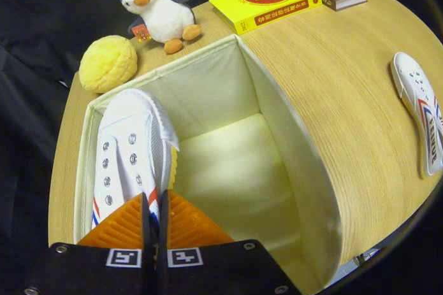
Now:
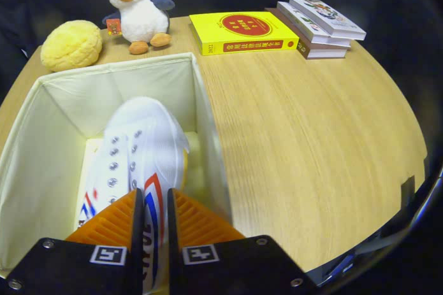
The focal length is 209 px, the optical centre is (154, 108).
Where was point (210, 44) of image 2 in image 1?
[241, 22]
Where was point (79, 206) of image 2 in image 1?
hidden
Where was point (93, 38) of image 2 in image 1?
[126, 50]
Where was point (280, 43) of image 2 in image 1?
[305, 2]
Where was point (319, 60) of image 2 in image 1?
[348, 9]
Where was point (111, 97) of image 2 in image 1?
[170, 101]
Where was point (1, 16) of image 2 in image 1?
[27, 55]
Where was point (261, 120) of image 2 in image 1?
[321, 84]
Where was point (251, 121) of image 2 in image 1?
[312, 88]
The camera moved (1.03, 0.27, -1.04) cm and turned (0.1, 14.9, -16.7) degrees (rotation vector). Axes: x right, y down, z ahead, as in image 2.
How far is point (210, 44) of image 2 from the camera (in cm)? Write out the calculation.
Same point in image 1: (241, 22)
Lens distortion: too large to triangulate
Estimated depth ≈ 43.7 cm
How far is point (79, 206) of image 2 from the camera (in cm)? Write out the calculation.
Same point in image 1: hidden, so can't triangulate
Estimated depth ≈ 26.0 cm
